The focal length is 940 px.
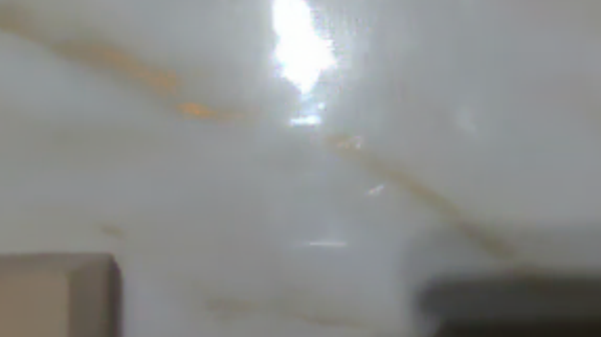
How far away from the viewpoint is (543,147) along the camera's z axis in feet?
0.986

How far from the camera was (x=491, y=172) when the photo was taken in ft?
0.989

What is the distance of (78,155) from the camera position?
1.018 ft

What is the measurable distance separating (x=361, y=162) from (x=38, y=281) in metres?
0.106

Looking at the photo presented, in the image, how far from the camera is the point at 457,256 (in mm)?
302

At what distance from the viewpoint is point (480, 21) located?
0.990 ft

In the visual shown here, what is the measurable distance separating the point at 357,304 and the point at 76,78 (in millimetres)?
117

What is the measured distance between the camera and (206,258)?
0.308 m

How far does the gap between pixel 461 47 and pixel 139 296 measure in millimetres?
132

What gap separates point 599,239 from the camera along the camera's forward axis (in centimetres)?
29.9

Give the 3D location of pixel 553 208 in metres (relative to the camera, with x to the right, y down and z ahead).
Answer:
(0.081, 0.013, 0.300)

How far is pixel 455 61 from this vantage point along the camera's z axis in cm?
30.2

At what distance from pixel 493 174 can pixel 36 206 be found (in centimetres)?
14.8

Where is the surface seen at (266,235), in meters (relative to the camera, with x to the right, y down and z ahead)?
(-0.011, 0.022, 0.306)

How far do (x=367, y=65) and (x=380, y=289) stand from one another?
0.072m

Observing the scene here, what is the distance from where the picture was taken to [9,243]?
0.312 m

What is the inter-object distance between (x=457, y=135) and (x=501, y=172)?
1.9 cm

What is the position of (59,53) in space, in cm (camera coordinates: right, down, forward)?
(-7.8, -3.8, 31.1)
